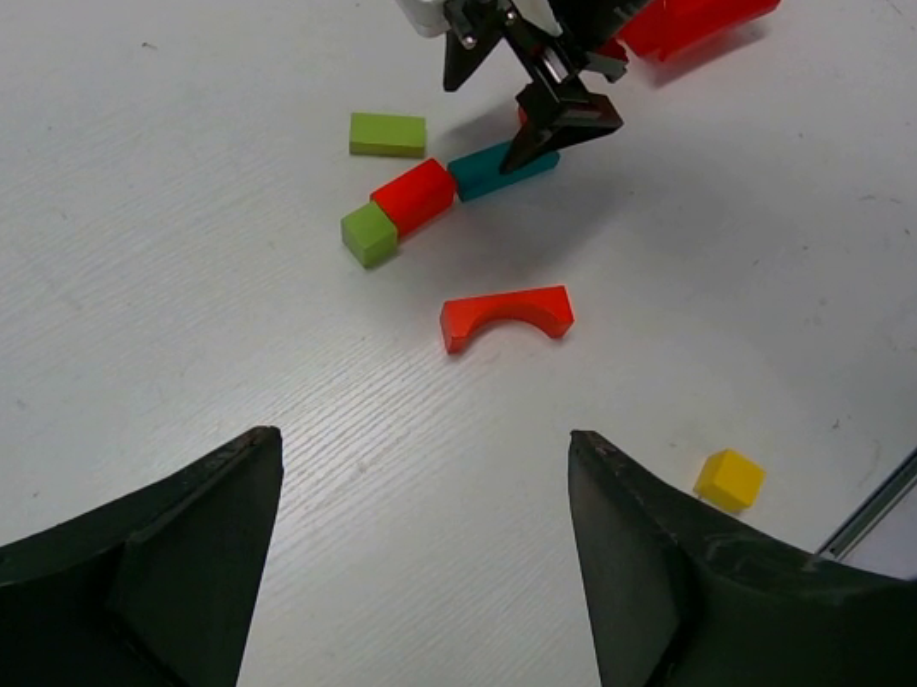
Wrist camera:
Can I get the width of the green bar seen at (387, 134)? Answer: Around 1.1in.
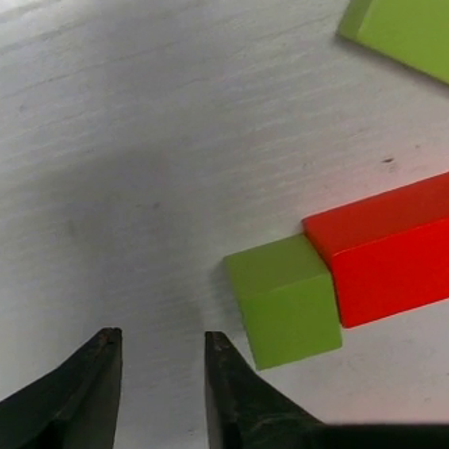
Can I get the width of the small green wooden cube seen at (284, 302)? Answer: Around 1.0in.
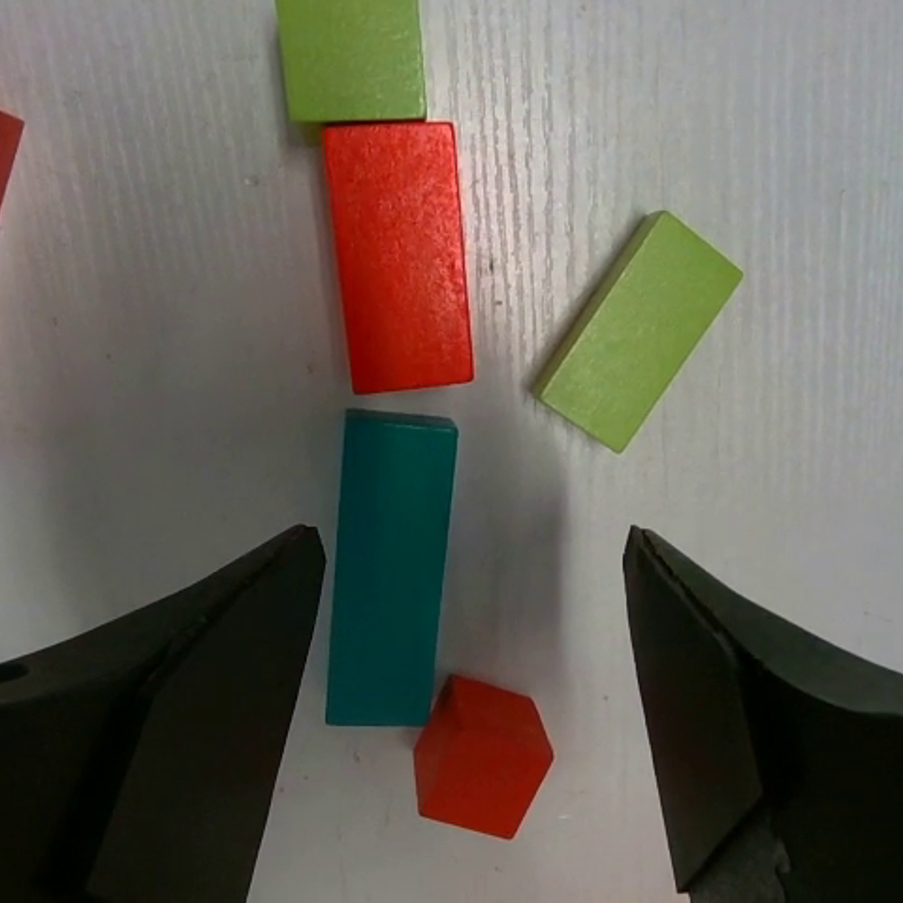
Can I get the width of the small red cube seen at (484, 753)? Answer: Around 1.4in.
